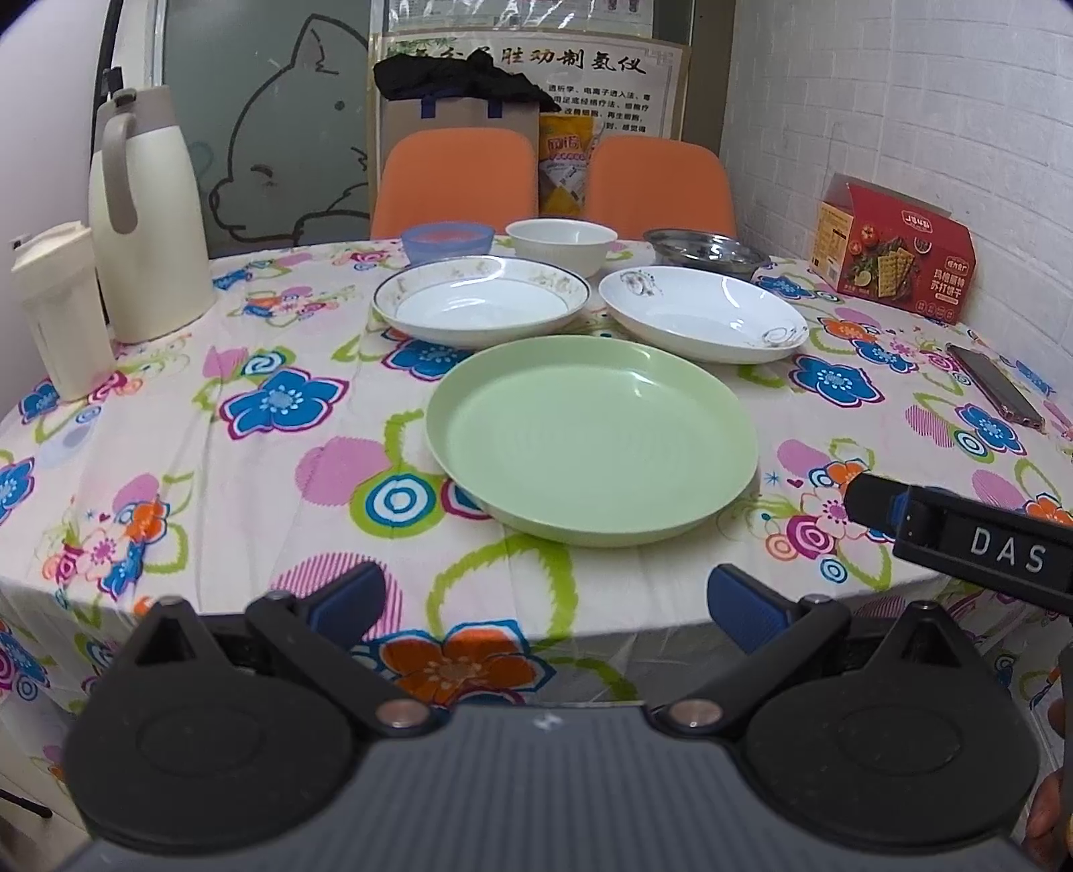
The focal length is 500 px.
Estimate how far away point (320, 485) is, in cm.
23.5
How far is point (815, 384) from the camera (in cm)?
35.6
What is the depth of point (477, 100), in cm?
107.1
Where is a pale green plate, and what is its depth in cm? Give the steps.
Pixel: (579, 440)
Edges: (428, 441), (756, 441)
Size in the image = 756 - 428 = 328 px
Real size ≈ 17.5 cm
Distance from the camera = focal length * real size / size in the image = 500 * 17.5 / 328 = 26.7 cm
